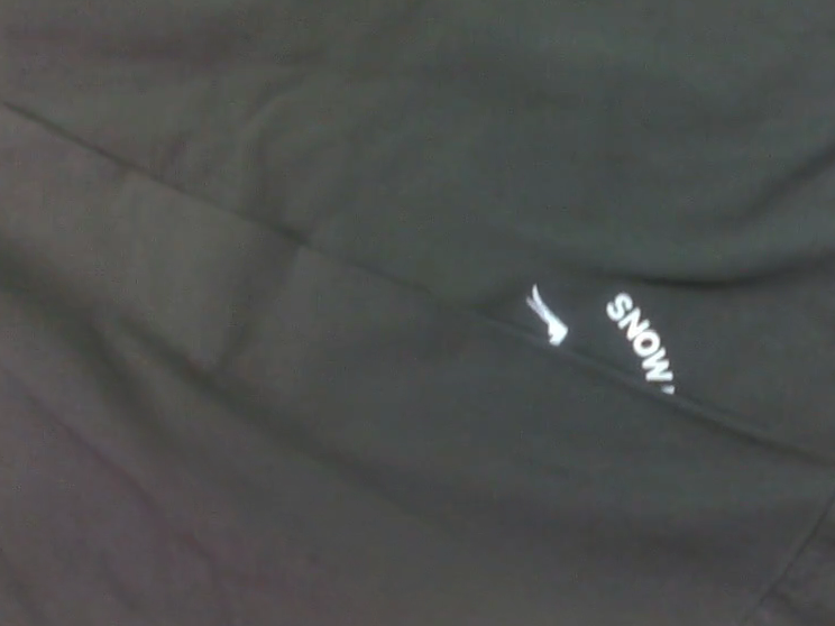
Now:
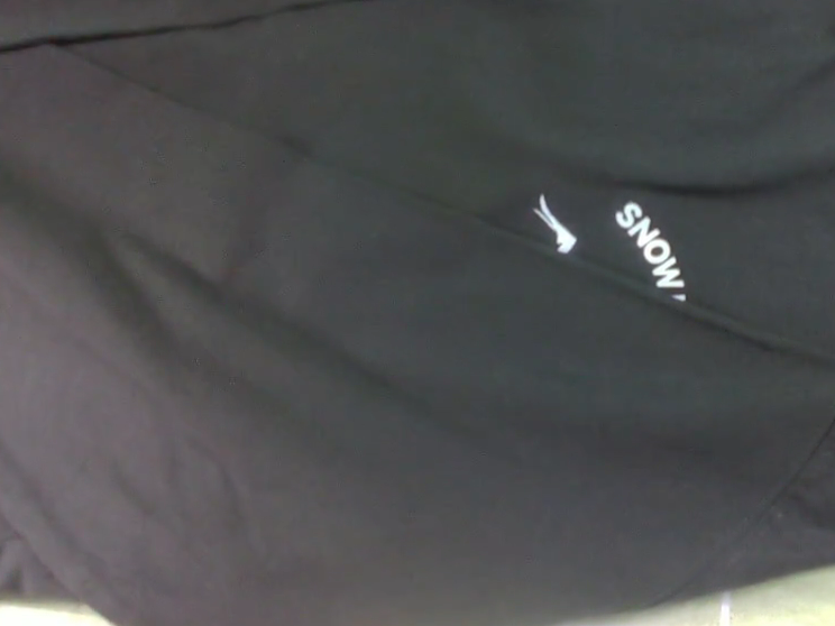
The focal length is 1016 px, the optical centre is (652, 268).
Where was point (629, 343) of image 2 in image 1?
[618, 437]
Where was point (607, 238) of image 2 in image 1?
[598, 329]
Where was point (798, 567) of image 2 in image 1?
out of view
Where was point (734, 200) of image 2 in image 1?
[723, 294]
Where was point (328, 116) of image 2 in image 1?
[324, 206]
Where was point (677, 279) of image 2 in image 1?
[666, 372]
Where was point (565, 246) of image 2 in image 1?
[556, 337]
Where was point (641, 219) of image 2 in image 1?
[631, 311]
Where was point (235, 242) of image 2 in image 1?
[229, 332]
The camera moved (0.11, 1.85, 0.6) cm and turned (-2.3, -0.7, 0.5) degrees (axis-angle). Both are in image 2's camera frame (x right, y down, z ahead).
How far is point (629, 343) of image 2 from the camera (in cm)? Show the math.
In image 1: (618, 437)
Lens distortion: small
Without the rotation = (618, 437) rotated by (2.3, 0.7, -0.5) degrees = (632, 396)
Parallax in y = 396 - 343 = 53 px
Pixels from centre = 396 - 268 = 128 px
Depth = (focal length × move down - pixels from centre × move ahead) / parallax = (1016 × 1.85 - 128 × 0.6) / 53 = (1879.6 - 76.8) / 53 = 1802.8 / 53 = 34.0 cm
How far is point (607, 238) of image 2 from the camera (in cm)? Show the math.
In image 1: (598, 329)
Lens distortion: small
Without the rotation = (598, 329) rotated by (2.3, 0.7, -0.5) degrees = (611, 289)
Parallax in y = 289 - 238 = 51 px
Pixels from centre = 289 - 268 = 21 px
Depth = (focal length × move down - pixels from centre × move ahead) / parallax = (1016 × 1.85 - 21 × 0.6) / 51 = (1879.6 - 12.6) / 51 = 1867 / 51 = 36.6 cm
